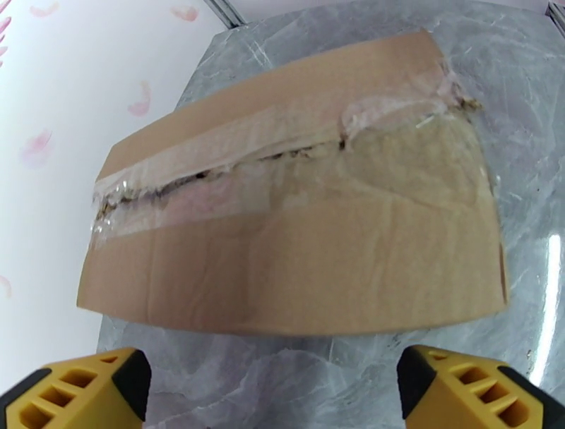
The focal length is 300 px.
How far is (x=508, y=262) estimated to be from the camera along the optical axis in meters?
0.191

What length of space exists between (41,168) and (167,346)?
306mm

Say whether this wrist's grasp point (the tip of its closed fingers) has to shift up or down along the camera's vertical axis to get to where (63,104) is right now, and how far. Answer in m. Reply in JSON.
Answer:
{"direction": "up", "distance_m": 0.220}

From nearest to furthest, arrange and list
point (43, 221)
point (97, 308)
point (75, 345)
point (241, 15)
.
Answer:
point (97, 308) < point (43, 221) < point (75, 345) < point (241, 15)

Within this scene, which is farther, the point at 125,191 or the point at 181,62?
the point at 181,62

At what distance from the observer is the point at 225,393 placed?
27.3 cm

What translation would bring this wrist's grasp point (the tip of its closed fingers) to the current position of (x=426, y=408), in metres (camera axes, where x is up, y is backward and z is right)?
(-0.009, 0.023, 0.044)

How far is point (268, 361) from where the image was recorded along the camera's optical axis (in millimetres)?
265

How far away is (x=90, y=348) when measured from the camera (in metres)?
0.388

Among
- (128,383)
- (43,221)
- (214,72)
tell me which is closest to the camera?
(128,383)

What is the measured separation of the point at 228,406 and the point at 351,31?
52.1 cm

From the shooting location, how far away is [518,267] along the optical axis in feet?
0.602

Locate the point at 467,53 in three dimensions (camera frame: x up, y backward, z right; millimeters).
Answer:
(214, -265, 246)

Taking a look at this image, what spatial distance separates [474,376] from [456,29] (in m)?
0.431

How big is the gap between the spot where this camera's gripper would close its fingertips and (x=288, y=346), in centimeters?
18.6

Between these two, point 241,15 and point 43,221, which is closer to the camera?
point 43,221

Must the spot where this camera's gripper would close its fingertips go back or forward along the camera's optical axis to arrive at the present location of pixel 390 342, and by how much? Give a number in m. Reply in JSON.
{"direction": "forward", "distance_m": 0.131}

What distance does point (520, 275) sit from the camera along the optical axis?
0.591 feet

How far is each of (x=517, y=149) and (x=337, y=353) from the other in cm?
26.7

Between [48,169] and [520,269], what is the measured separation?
568 millimetres

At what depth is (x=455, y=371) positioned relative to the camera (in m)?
0.068

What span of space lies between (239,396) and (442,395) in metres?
0.257

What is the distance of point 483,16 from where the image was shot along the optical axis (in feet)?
0.869

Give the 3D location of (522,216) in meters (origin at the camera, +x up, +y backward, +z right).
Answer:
(0.004, -0.193, 0.223)

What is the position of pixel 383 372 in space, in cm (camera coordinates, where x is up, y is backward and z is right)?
(-12.8, -21.5, 9.1)

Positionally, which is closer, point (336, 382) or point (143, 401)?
point (143, 401)

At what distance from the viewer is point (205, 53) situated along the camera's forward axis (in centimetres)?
54.1
